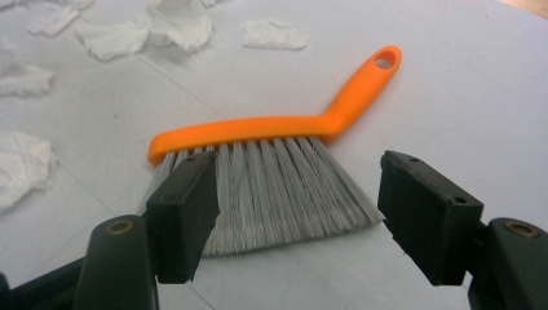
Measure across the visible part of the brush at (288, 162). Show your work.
True size ≈ 7.8 cm
Opposite edges: (271, 117), (317, 238)
Apparent size = √((317 - 271)² + (238 - 117)²) = 129 px
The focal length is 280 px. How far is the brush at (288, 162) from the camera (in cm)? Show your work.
Distance from the camera = focal length × true size / apparent size = 280 × 7.8 / 129 = 16.9 cm
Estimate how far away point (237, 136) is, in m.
0.17
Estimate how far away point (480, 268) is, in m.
0.07
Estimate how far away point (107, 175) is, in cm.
17.1
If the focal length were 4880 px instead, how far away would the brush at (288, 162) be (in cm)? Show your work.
Distance from the camera = focal length × true size / apparent size = 4880 × 7.8 / 129 = 295.1 cm
